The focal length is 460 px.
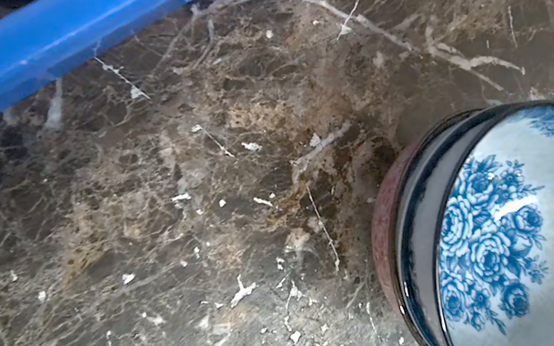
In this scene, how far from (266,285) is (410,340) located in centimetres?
9.4

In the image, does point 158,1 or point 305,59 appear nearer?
point 158,1

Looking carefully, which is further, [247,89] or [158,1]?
[247,89]

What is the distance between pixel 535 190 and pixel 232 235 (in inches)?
5.94

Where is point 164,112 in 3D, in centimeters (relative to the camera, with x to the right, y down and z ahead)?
(-5.3, -2.7, 22.0)

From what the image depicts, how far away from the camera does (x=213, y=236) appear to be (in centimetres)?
22.8

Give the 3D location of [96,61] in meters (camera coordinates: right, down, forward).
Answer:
(-0.081, -0.048, 0.210)

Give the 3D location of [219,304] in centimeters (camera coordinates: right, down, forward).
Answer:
(-2.6, 5.8, 22.9)

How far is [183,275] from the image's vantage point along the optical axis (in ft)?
0.733

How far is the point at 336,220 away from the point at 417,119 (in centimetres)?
7.7

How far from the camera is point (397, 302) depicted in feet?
0.667

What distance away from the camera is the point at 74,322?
0.683 ft

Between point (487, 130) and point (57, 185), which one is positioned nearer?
point (487, 130)

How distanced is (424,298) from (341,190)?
0.269 feet

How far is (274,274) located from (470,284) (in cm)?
9.6

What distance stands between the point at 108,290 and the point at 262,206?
0.254ft

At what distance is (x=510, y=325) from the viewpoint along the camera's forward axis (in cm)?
21.9

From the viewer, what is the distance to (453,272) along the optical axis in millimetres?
219

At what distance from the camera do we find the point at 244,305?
0.233 metres

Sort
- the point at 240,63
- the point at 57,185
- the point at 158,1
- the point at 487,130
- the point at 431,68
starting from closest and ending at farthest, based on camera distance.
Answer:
1. the point at 158,1
2. the point at 487,130
3. the point at 57,185
4. the point at 240,63
5. the point at 431,68

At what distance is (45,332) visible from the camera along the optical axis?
0.204 metres

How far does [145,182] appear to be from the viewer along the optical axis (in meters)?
0.217

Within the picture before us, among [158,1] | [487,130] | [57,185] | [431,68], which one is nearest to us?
[158,1]
